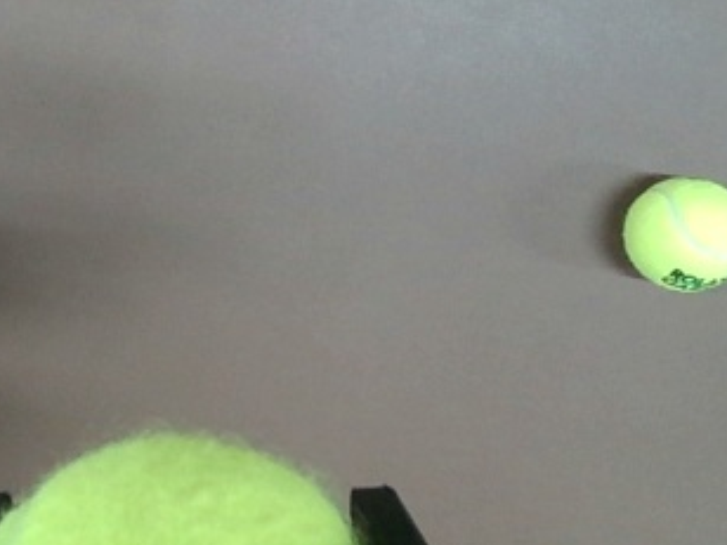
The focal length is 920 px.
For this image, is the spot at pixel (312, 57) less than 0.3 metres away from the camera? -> no
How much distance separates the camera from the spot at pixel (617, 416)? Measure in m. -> That's 0.627 metres.
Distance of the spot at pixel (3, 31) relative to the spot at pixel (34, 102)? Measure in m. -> The distance is about 0.046 metres.
